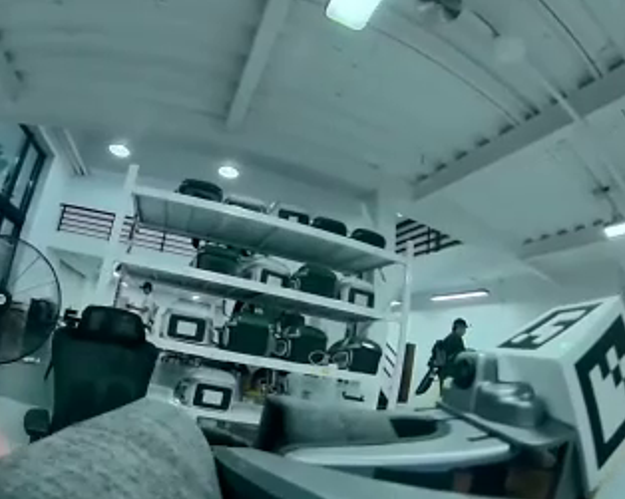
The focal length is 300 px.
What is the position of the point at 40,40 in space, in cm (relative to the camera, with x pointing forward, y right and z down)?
(142.2, -177.3, -168.1)

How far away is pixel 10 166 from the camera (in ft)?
13.280

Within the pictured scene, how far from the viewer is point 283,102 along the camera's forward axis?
7.712 feet

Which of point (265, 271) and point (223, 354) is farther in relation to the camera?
point (265, 271)

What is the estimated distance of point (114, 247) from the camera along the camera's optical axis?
4.596ft

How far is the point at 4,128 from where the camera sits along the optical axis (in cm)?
364.2

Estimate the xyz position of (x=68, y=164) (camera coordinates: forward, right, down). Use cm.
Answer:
(576.4, -575.0, -241.9)

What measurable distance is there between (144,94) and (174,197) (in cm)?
124.3

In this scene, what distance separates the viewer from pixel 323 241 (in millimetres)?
2103

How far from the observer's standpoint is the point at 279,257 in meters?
2.550

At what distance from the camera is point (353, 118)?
2.505 meters

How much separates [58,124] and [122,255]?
1.692 meters

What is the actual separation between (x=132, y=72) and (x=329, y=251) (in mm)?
2043

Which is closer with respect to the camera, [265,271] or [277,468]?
[277,468]

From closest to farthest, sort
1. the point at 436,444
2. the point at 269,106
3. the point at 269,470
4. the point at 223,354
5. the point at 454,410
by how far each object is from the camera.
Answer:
the point at 269,470
the point at 436,444
the point at 454,410
the point at 223,354
the point at 269,106

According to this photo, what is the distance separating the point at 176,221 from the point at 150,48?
1.280m

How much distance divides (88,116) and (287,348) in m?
2.432

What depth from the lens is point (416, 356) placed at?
19.515ft

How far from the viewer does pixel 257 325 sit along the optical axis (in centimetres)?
183.3

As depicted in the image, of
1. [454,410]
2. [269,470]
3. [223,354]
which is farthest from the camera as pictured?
[223,354]

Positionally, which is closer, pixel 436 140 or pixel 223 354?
pixel 223 354

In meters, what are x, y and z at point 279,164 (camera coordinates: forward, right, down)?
(2.706, -0.267, -0.765)

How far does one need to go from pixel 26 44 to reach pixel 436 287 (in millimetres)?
7126
